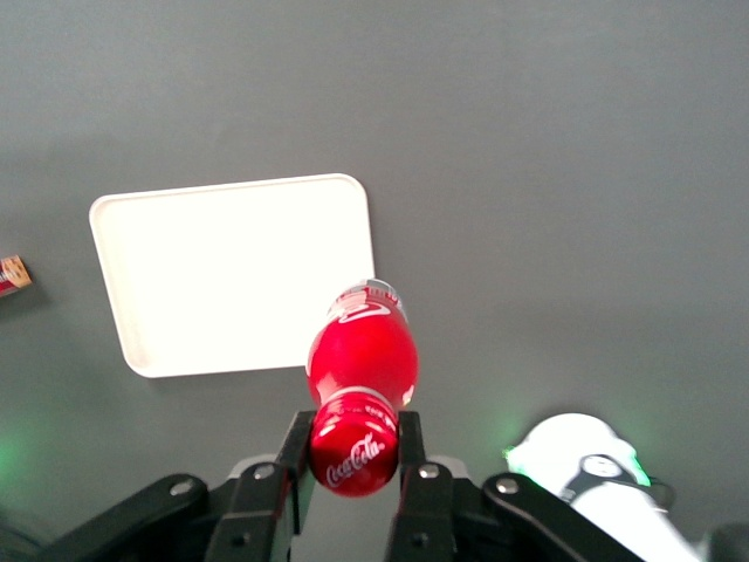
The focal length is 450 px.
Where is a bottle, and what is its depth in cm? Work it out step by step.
Location: (363, 363)
Edges: (309, 388), (413, 388)
Apparent span = 413 - 309 = 104 px
True span ≈ 4.2 cm
Distance from the camera = focal length × true span / apparent span = 450 × 4.2 / 104 = 18.2 cm
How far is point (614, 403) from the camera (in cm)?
63.0
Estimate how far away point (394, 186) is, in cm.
56.3
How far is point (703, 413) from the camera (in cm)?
63.2
